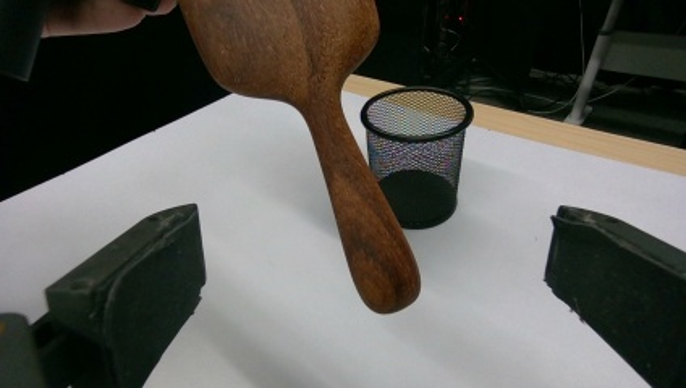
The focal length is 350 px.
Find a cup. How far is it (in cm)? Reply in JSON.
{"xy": [418, 117], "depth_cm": 32.9}
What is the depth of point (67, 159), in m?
0.684
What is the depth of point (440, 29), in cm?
190.1
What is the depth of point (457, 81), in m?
1.963
